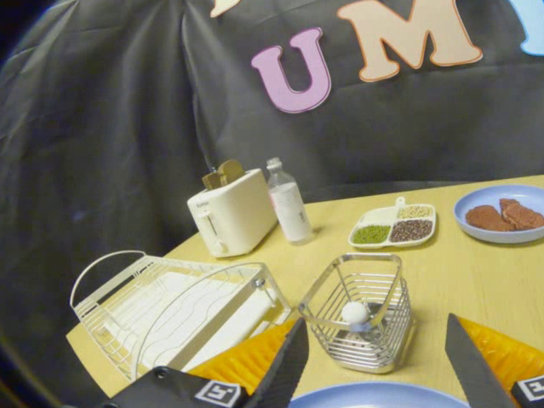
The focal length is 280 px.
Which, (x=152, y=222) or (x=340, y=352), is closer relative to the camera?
(x=340, y=352)

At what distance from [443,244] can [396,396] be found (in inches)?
11.09

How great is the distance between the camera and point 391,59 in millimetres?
628

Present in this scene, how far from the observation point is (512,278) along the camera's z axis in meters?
0.223

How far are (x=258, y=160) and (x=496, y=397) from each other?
105.5cm

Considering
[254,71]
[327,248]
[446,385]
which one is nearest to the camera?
[446,385]

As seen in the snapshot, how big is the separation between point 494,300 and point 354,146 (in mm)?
672

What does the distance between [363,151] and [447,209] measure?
1.299 ft

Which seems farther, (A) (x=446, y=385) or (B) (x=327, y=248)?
(B) (x=327, y=248)

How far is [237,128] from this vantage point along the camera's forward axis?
1.063 m

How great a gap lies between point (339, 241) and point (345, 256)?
9.94 inches

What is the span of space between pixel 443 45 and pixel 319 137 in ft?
1.640

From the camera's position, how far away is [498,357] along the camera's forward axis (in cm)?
6.3

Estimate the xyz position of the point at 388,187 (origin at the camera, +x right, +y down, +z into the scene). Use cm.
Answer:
(34.8, -5.9, 78.6)

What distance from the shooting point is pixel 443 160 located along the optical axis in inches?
25.38

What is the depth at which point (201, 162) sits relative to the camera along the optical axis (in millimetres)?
1196

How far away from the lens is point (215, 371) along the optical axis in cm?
9.1

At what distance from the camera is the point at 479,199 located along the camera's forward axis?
40.7cm

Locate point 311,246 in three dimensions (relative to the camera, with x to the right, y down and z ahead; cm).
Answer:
(7.5, 9.6, 54.1)

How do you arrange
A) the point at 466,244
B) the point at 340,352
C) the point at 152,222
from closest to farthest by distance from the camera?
the point at 340,352 → the point at 466,244 → the point at 152,222

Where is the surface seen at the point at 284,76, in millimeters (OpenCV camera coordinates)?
(6, -491, 862)

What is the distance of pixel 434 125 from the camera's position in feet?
2.047

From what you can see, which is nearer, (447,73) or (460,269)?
(460,269)
